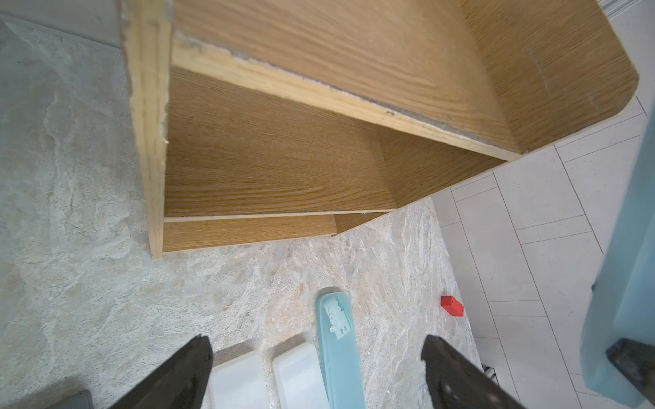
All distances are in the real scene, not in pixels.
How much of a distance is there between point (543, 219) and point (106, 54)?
3.125 feet

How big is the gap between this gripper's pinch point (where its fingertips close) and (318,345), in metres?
0.342

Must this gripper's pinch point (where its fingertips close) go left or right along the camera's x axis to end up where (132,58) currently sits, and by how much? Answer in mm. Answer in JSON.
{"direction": "left", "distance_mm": 50}

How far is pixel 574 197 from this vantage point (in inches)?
21.45

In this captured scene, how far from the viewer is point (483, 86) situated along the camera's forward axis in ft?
0.696

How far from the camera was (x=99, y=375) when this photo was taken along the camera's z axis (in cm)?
24.7

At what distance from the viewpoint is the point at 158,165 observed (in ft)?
0.364

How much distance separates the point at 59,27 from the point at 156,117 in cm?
44.0

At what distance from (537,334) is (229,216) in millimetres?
821

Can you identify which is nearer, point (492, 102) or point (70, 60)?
point (492, 102)

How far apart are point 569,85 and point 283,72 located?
0.258m

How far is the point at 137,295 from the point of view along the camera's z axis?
28.3 cm

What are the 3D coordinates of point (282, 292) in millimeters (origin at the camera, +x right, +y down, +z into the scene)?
(-62, 127, 389)

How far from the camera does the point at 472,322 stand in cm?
71.1

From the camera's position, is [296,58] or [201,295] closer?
[296,58]

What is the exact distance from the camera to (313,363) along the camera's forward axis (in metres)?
0.378

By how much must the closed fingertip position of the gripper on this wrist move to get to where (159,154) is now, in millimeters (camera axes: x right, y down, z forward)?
(-73, -75, 8)

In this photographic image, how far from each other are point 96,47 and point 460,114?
0.486 m

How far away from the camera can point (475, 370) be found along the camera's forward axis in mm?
71

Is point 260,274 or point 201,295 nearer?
point 201,295

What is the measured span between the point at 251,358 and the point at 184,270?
0.151 metres

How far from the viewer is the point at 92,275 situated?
0.870 ft

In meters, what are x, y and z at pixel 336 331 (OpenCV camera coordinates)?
(0.030, 0.196, 0.405)

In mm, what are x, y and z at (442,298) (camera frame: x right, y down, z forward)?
(341, 224, 633)

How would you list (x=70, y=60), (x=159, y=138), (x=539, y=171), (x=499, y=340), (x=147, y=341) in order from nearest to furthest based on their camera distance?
(x=159, y=138) → (x=147, y=341) → (x=70, y=60) → (x=539, y=171) → (x=499, y=340)

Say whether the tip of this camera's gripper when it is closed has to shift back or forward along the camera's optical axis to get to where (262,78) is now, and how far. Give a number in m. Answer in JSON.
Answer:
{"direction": "back", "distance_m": 0.020}

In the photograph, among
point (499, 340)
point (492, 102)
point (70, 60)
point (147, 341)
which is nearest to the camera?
point (492, 102)
